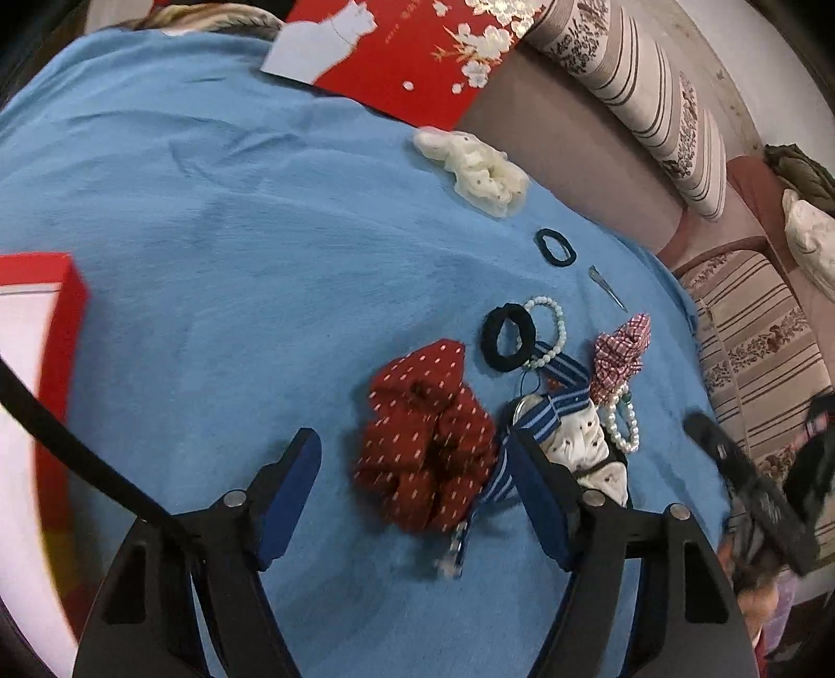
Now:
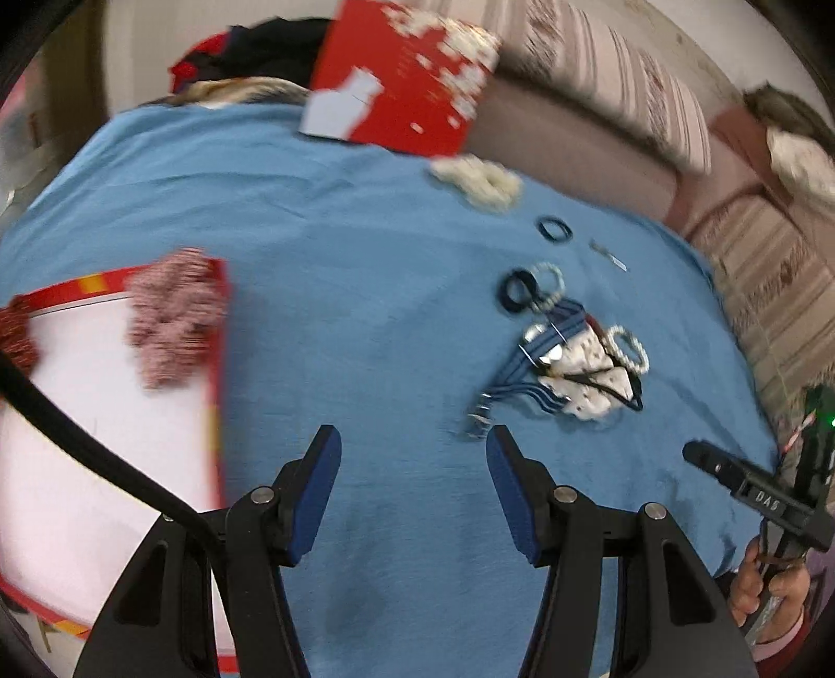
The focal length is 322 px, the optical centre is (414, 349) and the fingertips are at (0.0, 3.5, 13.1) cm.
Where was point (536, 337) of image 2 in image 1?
[526, 412]
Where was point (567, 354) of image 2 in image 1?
[561, 441]
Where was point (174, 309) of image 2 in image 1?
out of view
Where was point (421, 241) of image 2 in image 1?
[385, 240]
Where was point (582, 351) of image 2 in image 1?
[580, 437]
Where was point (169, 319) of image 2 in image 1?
out of view
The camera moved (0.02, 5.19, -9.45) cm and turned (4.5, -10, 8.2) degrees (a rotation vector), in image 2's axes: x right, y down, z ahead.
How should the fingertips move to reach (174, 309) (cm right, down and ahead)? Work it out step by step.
Match in image 1: out of view, so can't triangulate
Depth ≈ 16.0 cm
Right of the camera ≈ -15.2 cm
Down from the camera ≈ -2.6 cm
Offset = (right, down, depth) - fingertips = (-15.2, -2.6, 16.0) - (0.0, 3.5, 13.1) = (-15.2, -6.1, 2.9) cm
Between the fingers? no
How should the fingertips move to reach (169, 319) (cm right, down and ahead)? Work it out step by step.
Match in image 1: out of view, so can't triangulate
Depth ≈ 15.8 cm
Right of the camera ≈ -15.4 cm
Down from the camera ≈ -1.9 cm
Offset = (right, down, depth) - fingertips = (-15.4, -1.9, 15.8) - (0.0, 3.5, 13.1) = (-15.4, -5.4, 2.7) cm
Between the fingers? no
